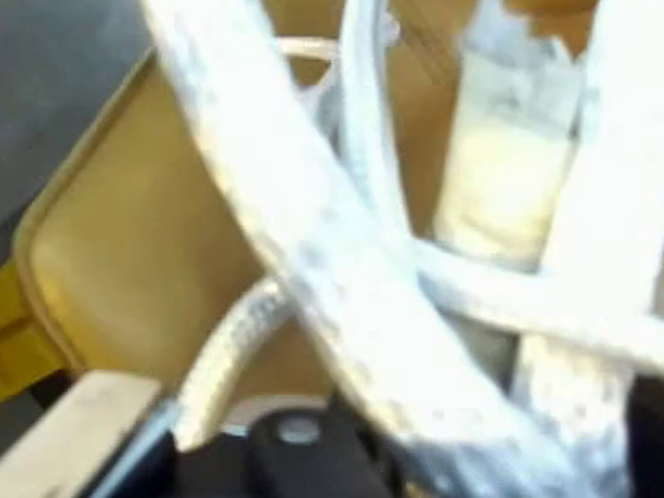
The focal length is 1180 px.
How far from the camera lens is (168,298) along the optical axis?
36.1cm

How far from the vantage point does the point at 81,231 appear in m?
0.345

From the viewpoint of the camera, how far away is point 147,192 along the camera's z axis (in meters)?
0.371

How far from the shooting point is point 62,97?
29.73 inches
